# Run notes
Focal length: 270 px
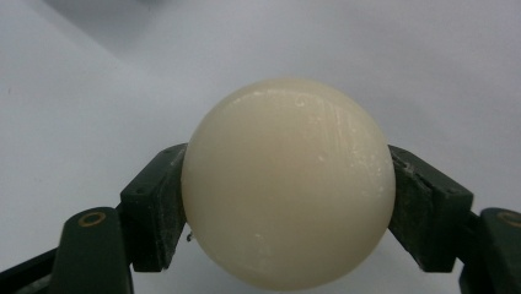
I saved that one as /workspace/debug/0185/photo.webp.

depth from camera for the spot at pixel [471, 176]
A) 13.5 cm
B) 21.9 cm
A
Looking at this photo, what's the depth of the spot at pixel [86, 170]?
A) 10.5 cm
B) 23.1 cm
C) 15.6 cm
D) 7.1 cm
C
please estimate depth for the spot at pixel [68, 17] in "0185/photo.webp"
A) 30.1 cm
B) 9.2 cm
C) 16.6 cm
C
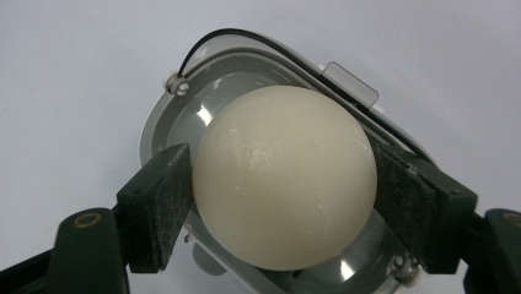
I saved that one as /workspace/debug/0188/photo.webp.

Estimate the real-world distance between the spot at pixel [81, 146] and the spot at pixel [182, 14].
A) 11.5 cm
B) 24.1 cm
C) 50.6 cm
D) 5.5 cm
A
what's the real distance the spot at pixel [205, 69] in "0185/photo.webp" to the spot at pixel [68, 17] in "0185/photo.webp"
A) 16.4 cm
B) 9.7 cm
B
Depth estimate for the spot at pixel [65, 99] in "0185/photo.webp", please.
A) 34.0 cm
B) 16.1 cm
B
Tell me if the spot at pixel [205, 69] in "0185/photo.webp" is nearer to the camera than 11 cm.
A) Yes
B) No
B
